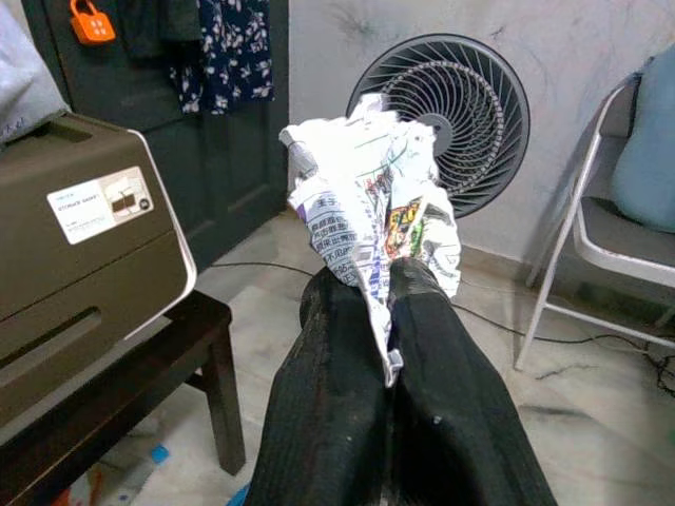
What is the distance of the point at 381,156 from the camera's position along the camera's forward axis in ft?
0.30

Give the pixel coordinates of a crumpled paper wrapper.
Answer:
(373, 207)

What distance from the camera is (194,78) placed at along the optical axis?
1.03 meters

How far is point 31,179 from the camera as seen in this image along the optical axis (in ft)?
1.20

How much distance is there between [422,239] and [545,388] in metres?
1.12

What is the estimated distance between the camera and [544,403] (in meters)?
1.01

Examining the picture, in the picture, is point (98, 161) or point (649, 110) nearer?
point (98, 161)

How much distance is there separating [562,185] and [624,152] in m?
0.23

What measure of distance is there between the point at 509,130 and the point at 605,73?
2.410 ft

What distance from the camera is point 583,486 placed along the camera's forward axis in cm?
86.4

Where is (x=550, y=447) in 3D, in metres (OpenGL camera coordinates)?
(0.466, -0.432, -0.924)

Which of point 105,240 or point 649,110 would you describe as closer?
point 105,240

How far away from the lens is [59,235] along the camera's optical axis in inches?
15.12

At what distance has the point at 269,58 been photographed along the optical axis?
1201 mm

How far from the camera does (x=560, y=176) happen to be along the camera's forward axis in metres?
1.24

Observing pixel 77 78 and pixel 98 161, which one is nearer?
pixel 98 161

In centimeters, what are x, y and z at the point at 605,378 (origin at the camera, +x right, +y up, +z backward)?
(69.3, -33.2, -108.8)

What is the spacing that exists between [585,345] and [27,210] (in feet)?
4.25
